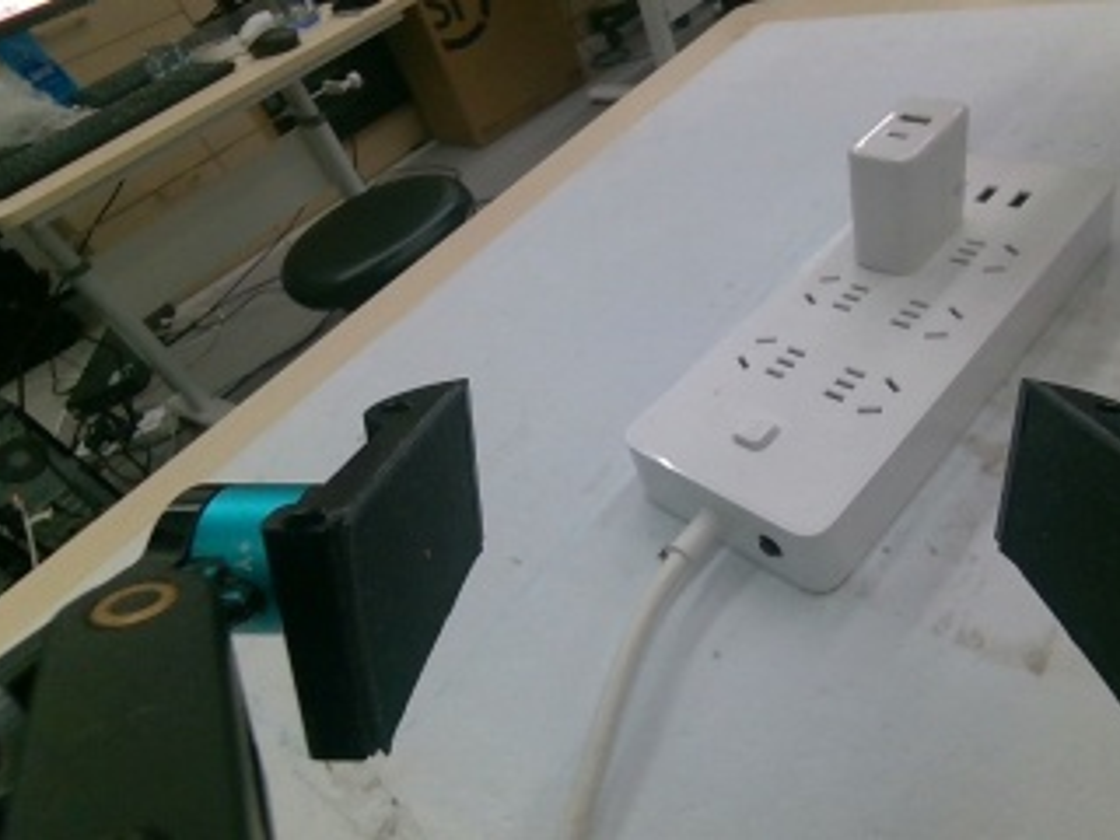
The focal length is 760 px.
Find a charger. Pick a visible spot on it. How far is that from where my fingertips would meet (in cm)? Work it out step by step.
Where the fingertips would meet: pixel (737, 470), depth ~ 11.4 cm
Charger: pixel (908, 183), depth ~ 26.8 cm
Ahead = object depth - fingertip depth = 26.8 - 11.4 = 15.4 cm
Right of the fingertips ~ 7.4 cm
Down from the fingertips ~ -9.1 cm
Total distance = sqrt(ahead**2 + right**2 + down**2) = sqrt(15.4**2 + 7.4**2 + (-9.1)**2) = 19.4 cm
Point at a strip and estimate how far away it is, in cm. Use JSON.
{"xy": [887, 376], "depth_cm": 25.7}
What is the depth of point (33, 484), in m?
1.314
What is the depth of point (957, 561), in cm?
23.3
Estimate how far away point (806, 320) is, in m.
0.290
